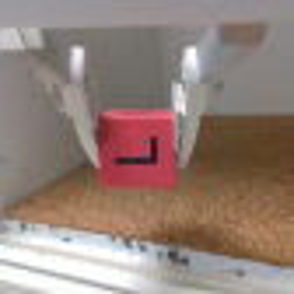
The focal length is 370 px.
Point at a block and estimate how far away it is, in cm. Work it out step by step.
Position in the image: (138, 148)
Opposite edges: (99, 148), (173, 148)
Apparent size = 173 - 99 = 74 px
Real size ~ 3.6 cm
Distance = focal length * real size / apparent size = 370 * 3.6 / 74 = 18.0 cm
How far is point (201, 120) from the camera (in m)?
0.469
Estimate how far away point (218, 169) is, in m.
0.309
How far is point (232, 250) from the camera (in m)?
0.202
